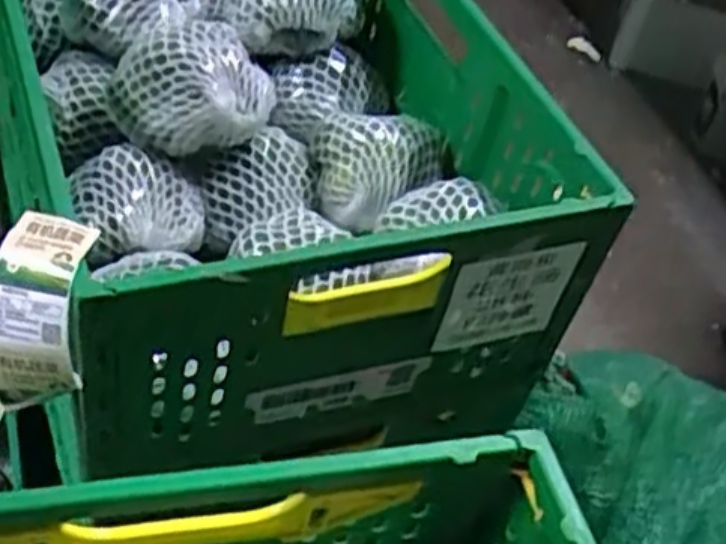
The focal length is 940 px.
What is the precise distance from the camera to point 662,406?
1205 mm

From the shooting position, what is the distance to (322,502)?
51.3cm

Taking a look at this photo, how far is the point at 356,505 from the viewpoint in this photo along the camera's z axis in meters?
0.524

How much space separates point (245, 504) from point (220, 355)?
0.163m

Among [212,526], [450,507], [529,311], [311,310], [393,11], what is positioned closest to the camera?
[212,526]

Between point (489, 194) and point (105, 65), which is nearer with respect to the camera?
point (489, 194)

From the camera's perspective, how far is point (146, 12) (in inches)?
34.10

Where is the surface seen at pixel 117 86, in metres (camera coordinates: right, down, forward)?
(-0.221, -0.168, 0.831)

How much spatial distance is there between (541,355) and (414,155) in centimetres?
20.2

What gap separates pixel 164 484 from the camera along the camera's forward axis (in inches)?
18.13

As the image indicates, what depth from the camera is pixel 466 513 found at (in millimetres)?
570

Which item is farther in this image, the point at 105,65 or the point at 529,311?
the point at 105,65

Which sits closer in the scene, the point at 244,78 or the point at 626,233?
the point at 244,78

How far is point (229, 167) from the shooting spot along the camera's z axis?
835mm

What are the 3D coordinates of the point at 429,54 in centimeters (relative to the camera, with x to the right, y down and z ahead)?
(6.1, -20.5, 91.0)

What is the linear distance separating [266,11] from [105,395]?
1.530ft

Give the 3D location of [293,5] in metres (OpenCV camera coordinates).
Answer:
(-0.068, -0.260, 0.921)

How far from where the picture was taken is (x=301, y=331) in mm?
648

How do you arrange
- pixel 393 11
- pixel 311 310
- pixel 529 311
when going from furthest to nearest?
pixel 393 11
pixel 529 311
pixel 311 310

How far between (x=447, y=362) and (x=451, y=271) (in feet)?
0.374

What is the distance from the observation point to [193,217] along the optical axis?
2.651ft

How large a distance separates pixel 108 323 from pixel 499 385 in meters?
0.372

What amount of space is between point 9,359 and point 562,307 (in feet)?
1.360
